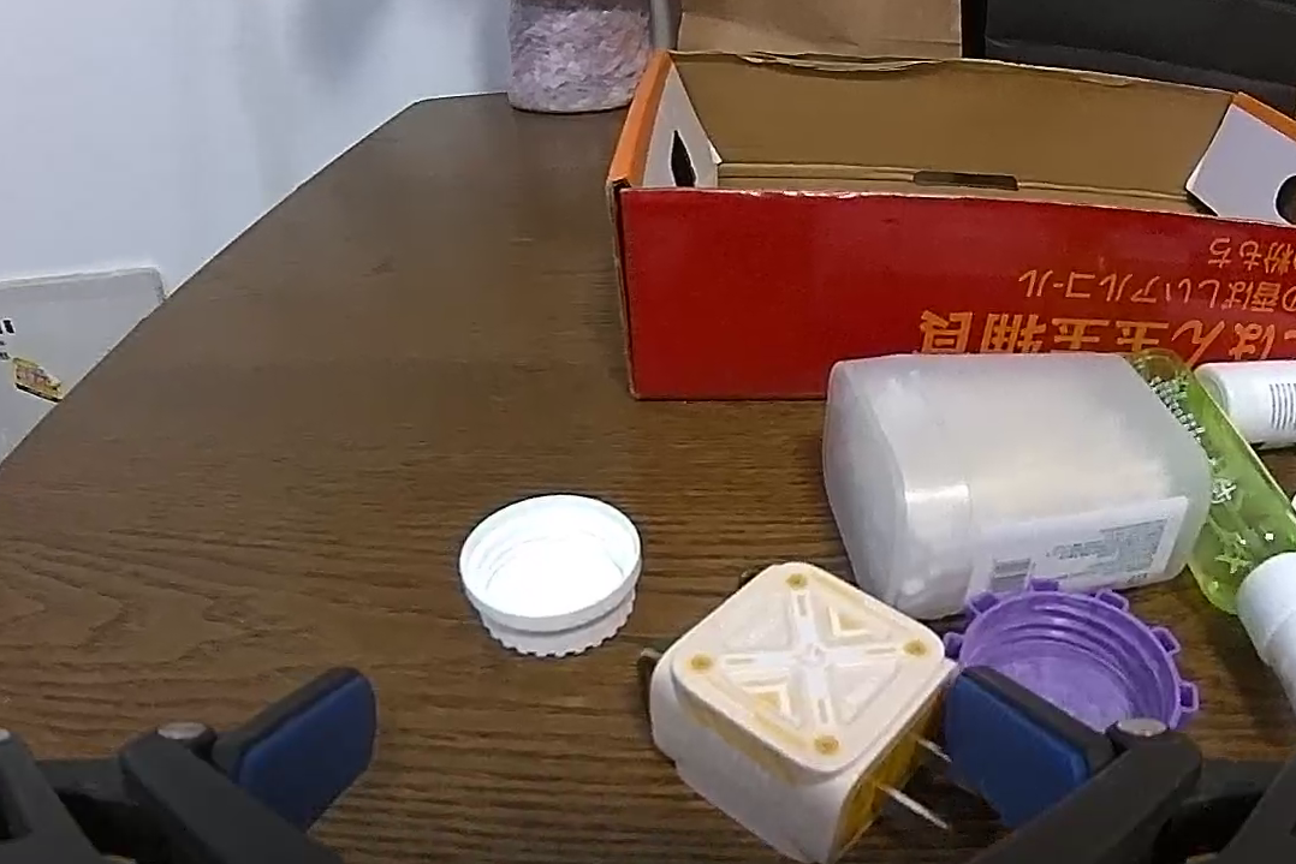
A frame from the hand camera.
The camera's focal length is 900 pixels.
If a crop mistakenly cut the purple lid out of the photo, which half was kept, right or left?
left
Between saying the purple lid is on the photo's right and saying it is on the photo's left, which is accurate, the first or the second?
the first
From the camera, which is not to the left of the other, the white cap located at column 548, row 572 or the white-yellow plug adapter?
the white-yellow plug adapter
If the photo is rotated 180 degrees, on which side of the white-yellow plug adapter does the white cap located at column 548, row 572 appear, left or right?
right
